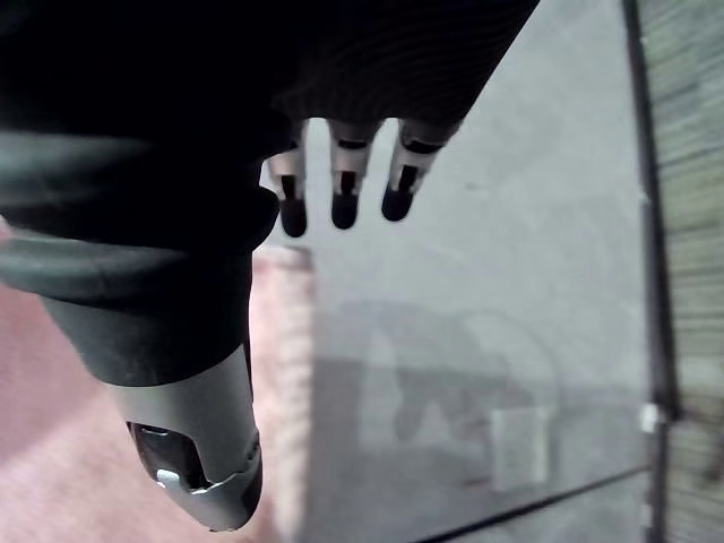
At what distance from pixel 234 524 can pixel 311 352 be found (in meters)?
0.18

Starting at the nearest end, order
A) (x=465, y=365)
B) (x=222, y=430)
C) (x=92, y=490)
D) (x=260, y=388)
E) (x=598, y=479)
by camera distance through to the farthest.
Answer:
(x=222, y=430), (x=92, y=490), (x=260, y=388), (x=465, y=365), (x=598, y=479)

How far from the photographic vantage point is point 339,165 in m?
0.12

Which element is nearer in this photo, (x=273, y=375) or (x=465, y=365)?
(x=273, y=375)

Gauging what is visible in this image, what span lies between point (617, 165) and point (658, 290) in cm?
19.2

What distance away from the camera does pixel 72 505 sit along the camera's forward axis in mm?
179

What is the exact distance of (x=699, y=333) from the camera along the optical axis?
452mm

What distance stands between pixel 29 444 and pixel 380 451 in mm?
234

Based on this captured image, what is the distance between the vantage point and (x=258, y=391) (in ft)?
0.83

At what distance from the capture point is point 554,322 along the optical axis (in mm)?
405

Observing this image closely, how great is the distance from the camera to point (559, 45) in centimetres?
44.9

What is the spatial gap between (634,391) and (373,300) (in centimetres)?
42.8

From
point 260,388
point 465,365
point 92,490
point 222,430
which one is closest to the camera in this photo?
point 222,430

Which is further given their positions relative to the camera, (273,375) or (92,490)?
(273,375)

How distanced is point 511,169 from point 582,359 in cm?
24.9

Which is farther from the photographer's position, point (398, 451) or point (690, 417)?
point (690, 417)

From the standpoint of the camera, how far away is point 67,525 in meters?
0.18

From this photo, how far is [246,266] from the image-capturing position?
6.4 centimetres

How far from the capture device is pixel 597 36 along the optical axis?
0.49 meters

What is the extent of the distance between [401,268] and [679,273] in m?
0.45

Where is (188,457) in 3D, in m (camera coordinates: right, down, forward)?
(-0.035, 0.037, 0.072)

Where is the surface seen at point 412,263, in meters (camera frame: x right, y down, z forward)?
(0.056, -0.020, 0.320)

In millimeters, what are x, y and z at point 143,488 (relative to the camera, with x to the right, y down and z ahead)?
(-118, 115, 191)
